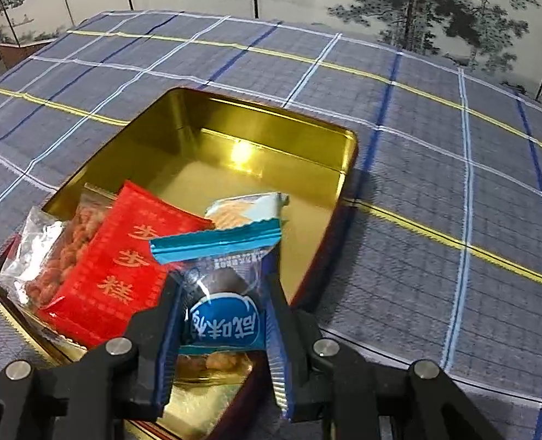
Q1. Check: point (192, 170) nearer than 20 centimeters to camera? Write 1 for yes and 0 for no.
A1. 0

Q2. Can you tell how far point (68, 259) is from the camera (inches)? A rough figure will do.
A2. ~6 inches

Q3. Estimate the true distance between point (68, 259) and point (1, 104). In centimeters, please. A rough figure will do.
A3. ~42 centimeters

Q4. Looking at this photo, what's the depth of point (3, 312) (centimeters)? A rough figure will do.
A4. ~19 centimeters

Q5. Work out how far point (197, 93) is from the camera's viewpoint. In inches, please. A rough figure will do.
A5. ~11 inches

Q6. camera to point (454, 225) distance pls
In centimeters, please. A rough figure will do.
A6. ~25 centimeters

